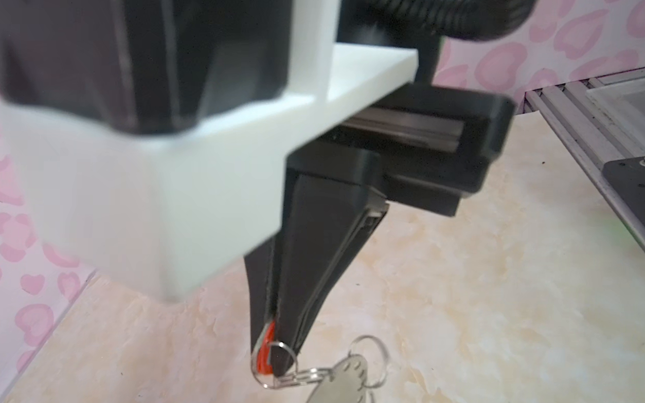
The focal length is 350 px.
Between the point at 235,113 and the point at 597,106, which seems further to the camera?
the point at 597,106

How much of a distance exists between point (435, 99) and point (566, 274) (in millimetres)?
353

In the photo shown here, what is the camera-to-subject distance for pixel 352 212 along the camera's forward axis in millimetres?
102

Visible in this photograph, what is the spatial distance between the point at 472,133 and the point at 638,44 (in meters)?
0.69

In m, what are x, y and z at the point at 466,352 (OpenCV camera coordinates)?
(0.124, 0.127, 0.326)

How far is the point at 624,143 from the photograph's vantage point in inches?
19.91

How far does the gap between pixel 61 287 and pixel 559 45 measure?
0.87 m

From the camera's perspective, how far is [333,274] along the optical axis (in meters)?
0.14

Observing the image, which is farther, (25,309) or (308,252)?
(25,309)

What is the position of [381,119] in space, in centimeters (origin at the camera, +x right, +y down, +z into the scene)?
(1.5, -2.1, 10.5)

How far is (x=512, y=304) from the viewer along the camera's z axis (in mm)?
356

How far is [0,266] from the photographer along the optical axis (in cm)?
41.2

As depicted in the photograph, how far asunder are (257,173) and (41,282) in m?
0.61

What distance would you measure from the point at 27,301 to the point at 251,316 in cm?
53.3

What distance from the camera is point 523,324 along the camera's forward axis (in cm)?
33.9

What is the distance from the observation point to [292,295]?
11.7 cm

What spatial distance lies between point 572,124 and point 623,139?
0.06 m

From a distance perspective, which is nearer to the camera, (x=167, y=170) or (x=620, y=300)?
(x=167, y=170)

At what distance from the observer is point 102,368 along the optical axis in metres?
0.37

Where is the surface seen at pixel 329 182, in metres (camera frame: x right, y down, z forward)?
(0.001, -0.005, 0.102)

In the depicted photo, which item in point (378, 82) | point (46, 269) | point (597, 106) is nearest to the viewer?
point (378, 82)

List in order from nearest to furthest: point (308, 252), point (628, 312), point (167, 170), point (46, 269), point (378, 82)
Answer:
point (167, 170), point (378, 82), point (308, 252), point (628, 312), point (46, 269)

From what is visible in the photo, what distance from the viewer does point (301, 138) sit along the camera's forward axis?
5.3 centimetres
